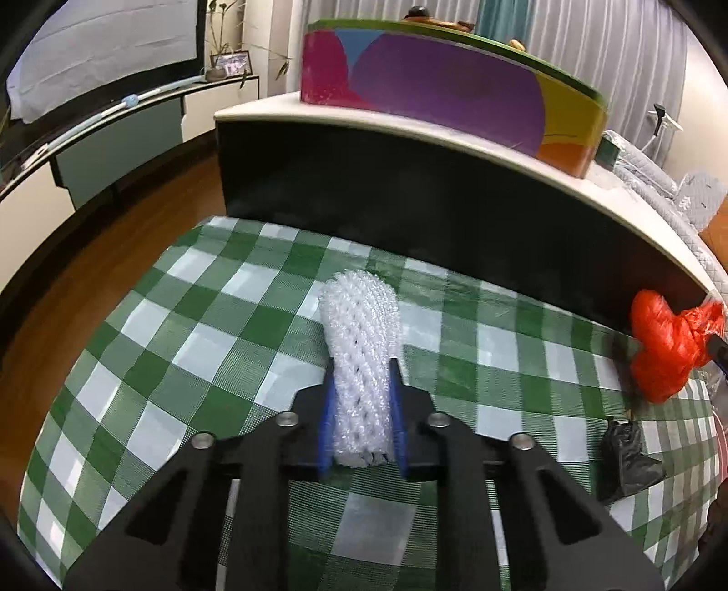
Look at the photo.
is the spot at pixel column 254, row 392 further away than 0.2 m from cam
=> No
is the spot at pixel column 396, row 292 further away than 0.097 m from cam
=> Yes
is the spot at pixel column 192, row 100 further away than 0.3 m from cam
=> Yes
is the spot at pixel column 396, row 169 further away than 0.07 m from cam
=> Yes
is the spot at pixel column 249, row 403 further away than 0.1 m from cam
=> Yes
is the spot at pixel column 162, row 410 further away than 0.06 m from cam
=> Yes
